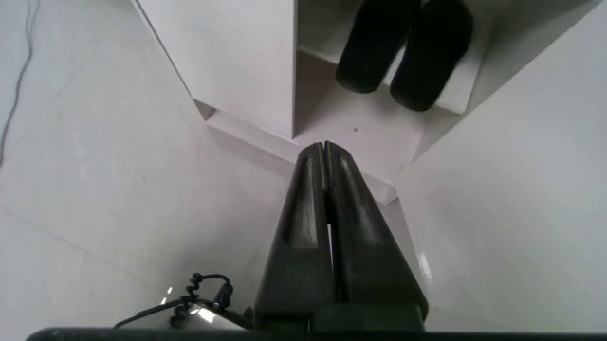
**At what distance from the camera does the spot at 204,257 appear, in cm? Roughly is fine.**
81

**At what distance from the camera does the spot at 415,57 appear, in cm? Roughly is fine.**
51

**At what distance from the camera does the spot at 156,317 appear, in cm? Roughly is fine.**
78

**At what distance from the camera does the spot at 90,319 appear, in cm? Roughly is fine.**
78

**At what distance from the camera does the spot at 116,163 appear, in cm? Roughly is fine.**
88

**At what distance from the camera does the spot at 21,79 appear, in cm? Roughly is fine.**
97

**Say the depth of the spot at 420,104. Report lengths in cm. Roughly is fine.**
50

